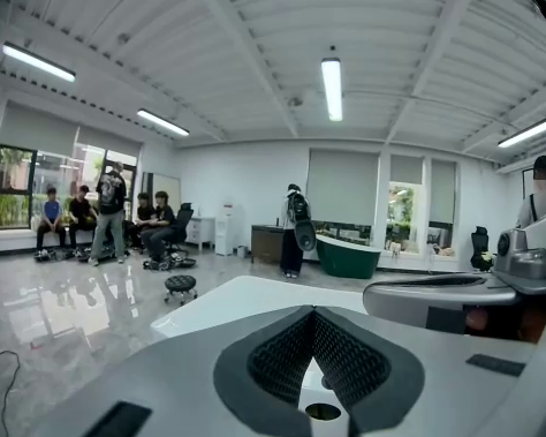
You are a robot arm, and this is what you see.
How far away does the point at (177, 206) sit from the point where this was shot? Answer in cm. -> 475.4
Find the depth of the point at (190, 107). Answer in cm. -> 305.0
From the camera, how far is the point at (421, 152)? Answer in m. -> 2.761
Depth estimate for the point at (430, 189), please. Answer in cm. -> 270.5
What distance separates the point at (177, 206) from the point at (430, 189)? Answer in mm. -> 6272
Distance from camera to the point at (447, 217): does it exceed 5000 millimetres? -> No
